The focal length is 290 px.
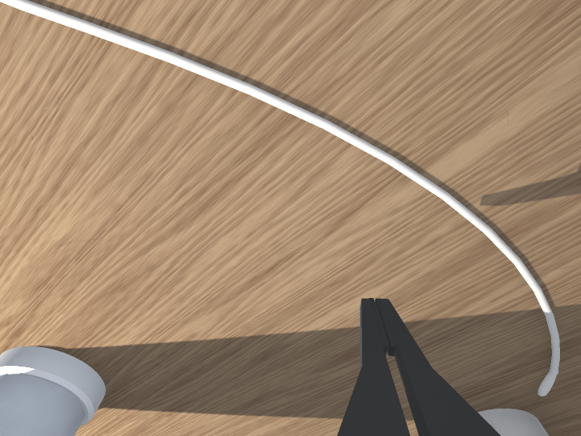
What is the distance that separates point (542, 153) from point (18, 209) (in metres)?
0.294

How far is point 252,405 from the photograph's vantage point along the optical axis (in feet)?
0.884

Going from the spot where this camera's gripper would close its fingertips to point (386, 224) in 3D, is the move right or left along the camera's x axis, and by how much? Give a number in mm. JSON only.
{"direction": "right", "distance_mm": 23}

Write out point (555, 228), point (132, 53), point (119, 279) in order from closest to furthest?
point (132, 53), point (555, 228), point (119, 279)

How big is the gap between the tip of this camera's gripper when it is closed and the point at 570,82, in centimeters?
13.6

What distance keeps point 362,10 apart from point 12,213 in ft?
0.723

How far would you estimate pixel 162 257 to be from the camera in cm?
18.9

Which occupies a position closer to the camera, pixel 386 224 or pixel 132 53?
pixel 132 53

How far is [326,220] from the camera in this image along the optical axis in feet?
0.569

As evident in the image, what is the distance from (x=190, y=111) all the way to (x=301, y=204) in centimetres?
7.5

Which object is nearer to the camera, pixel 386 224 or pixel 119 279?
pixel 386 224

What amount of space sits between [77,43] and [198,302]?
160 millimetres

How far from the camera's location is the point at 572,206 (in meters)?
0.166

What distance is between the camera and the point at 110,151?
15.6cm

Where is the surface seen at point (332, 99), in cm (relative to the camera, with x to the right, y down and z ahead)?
(2.0, -5.7, 14.1)

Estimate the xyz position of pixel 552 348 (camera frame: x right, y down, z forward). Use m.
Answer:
(0.196, 0.098, 0.220)

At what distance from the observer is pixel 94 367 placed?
24.7cm

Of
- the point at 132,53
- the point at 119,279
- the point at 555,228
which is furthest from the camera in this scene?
the point at 119,279

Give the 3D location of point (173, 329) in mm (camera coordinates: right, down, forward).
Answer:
(-88, 85, 222)

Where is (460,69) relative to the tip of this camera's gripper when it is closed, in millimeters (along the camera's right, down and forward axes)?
(43, -103, 12)

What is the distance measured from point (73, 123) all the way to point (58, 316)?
15.2 cm

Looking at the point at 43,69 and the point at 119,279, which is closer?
the point at 43,69

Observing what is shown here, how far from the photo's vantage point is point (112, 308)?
0.697ft

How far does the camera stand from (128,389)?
261mm

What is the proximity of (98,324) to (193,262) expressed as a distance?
0.330 feet

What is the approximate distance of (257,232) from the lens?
179mm
